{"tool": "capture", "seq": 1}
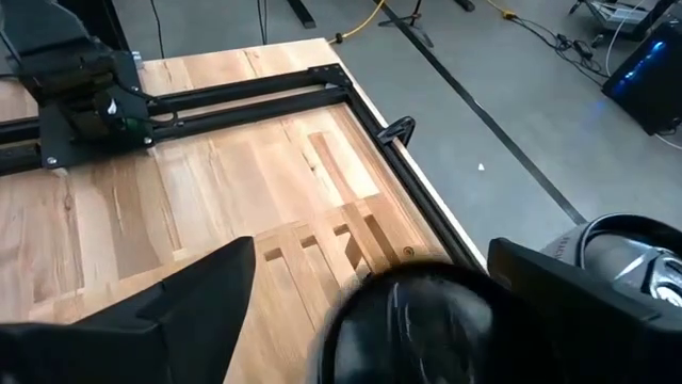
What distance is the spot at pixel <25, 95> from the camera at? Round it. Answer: roughly 49 cm
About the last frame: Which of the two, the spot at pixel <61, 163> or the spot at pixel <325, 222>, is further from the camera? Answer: the spot at pixel <61, 163>
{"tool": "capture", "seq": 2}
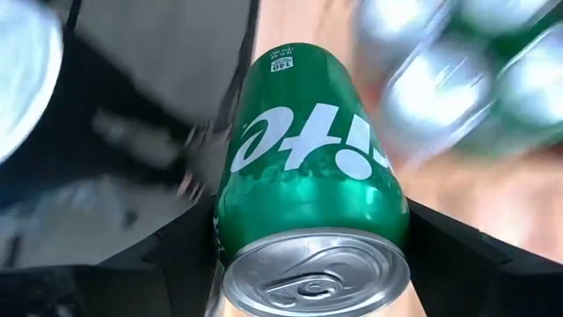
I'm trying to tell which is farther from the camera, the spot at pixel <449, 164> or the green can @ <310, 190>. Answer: the spot at pixel <449, 164>
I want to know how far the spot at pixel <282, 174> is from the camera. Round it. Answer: roughly 8 cm
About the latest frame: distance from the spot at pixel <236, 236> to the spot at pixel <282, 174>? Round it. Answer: roughly 2 cm
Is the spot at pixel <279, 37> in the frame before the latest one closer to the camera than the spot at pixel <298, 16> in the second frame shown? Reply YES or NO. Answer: NO
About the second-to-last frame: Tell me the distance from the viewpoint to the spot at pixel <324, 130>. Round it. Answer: roughly 55 cm
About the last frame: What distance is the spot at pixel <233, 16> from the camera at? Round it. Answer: roughly 56 cm
